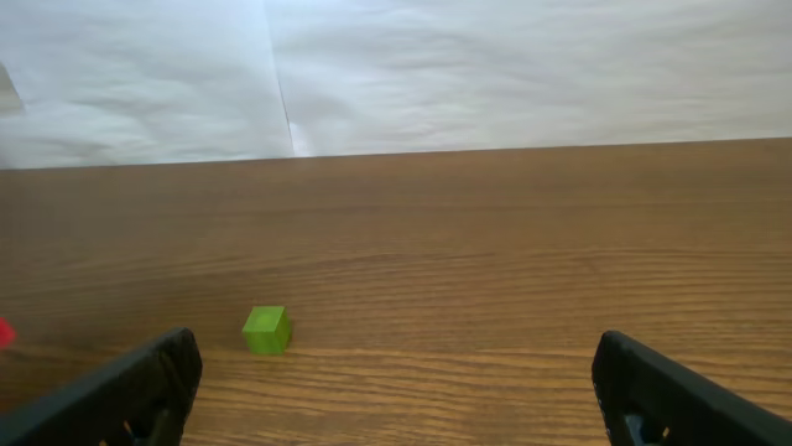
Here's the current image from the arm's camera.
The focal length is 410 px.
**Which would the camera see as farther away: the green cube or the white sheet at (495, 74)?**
the white sheet

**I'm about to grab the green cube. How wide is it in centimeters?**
3.7 centimeters

